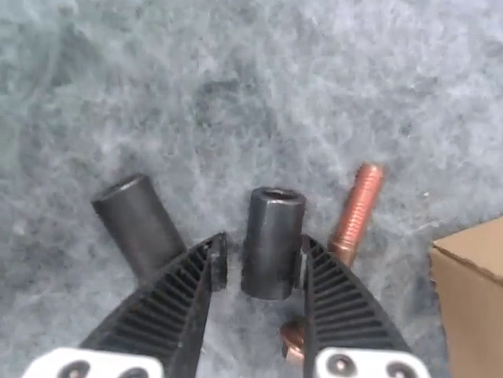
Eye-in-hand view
The upright-looking black sleeve @ (273, 240) width in meters?
0.020
Quick check: how far is the upright-looking black sleeve @ (273, 240) from the copper bolt @ (356, 211) in meters?
0.032
So how far away from us is the copper bolt @ (356, 211) in this picture in meters?
0.128
How far does the upright-looking black sleeve @ (273, 240) lie from the point of view of this shot in meters?
0.121
